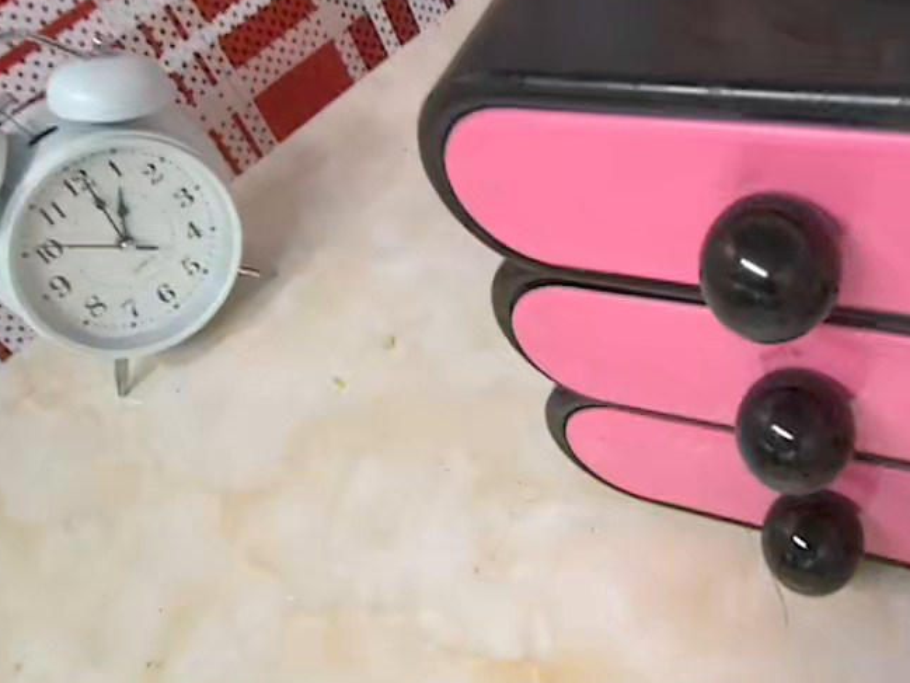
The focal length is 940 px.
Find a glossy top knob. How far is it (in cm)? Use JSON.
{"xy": [767, 265], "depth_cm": 19.6}
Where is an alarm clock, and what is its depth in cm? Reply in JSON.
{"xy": [104, 234], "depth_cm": 43.0}
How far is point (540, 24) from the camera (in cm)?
22.6
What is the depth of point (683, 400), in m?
0.277
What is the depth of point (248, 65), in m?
0.617
